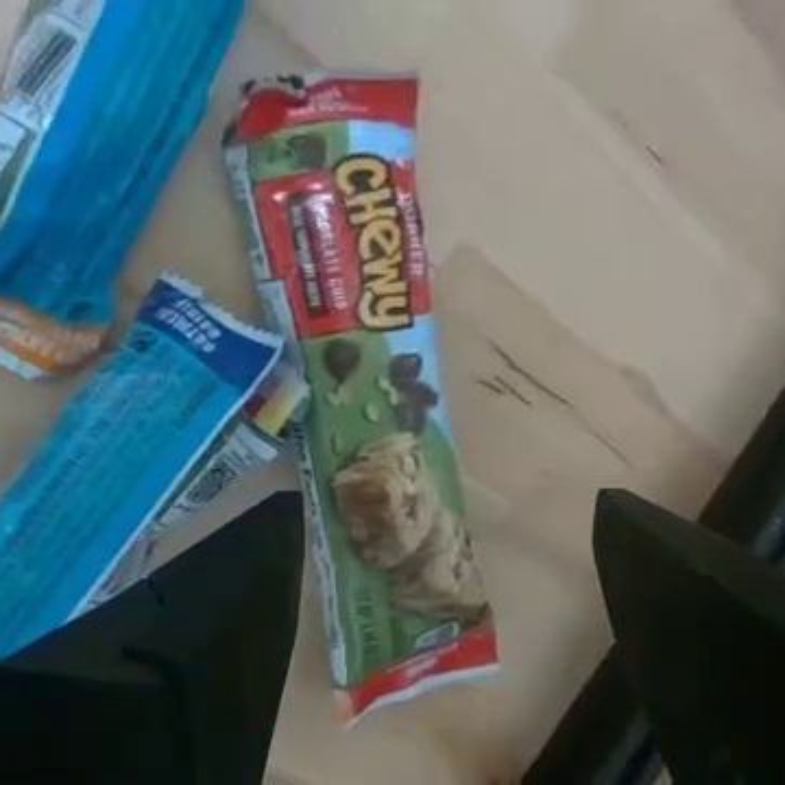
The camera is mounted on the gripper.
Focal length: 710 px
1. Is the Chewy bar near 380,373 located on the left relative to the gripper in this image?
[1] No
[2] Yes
2
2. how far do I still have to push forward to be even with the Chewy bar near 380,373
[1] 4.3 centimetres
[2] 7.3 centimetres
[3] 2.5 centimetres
1
